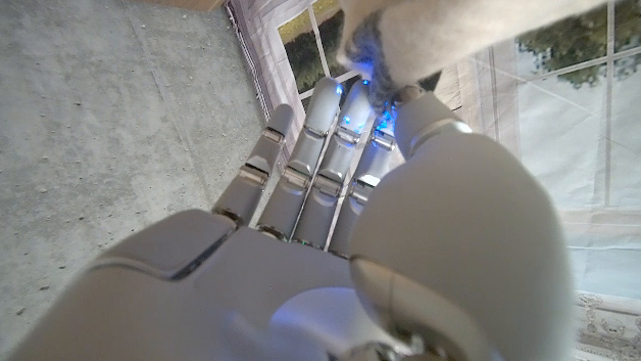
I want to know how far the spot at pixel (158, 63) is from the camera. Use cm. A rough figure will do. roughly 46 centimetres
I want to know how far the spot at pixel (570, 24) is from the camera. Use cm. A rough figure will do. roughly 25 centimetres
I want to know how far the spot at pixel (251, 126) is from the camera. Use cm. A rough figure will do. roughly 62 centimetres
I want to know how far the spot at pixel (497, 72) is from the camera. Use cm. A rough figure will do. roughly 30 centimetres
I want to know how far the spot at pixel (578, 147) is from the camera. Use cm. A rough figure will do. roughly 27 centimetres
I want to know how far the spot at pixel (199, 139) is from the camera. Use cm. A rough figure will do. roughly 51 centimetres
